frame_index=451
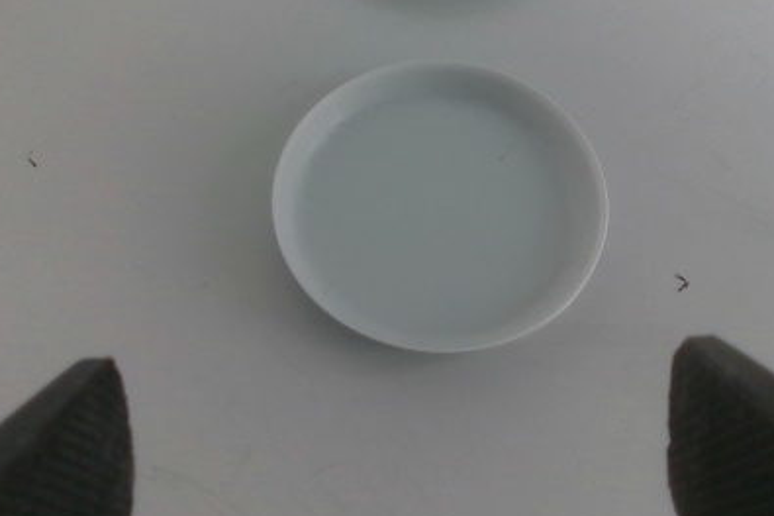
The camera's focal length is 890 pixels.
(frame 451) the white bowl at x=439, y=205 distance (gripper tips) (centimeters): 41
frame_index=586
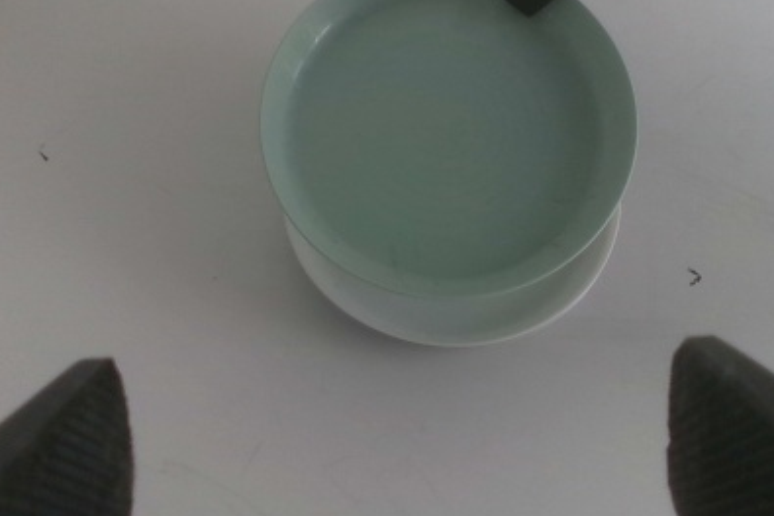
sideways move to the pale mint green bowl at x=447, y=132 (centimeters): right 3
